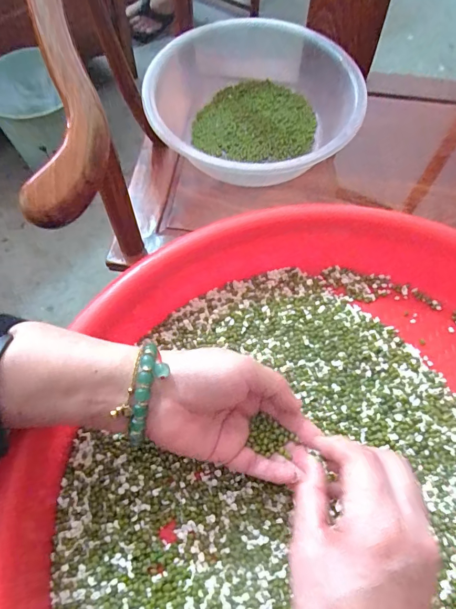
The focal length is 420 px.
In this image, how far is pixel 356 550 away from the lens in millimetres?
200

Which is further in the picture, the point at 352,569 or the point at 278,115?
the point at 278,115

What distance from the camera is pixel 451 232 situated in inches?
15.63

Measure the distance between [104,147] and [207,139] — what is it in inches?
12.27

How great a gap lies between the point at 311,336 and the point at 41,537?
0.272 m

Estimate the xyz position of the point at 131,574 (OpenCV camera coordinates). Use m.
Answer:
(-0.072, 0.200, 0.310)

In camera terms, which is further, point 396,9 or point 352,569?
point 396,9

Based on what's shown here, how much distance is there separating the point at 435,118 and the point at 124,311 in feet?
2.030

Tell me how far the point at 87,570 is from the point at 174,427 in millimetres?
139

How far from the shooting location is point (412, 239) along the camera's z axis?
40.9cm

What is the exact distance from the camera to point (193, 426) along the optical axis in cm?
28.8

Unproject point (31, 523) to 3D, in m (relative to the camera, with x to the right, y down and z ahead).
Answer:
(-0.142, 0.158, 0.302)

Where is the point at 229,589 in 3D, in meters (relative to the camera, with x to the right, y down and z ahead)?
(0.001, 0.207, 0.305)

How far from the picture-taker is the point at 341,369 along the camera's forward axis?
38.1 cm

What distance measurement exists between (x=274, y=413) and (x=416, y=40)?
1.468 m

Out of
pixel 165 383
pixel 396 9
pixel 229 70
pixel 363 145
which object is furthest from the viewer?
pixel 396 9

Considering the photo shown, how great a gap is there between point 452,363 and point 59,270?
2.983ft

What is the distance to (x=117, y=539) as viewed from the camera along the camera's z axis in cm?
31.8

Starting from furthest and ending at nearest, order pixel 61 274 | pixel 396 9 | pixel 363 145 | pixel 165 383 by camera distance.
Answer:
pixel 396 9
pixel 61 274
pixel 363 145
pixel 165 383

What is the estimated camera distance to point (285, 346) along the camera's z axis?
38.9cm

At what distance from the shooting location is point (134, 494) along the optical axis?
0.328m

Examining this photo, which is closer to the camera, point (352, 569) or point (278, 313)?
point (352, 569)

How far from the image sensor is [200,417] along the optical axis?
291mm
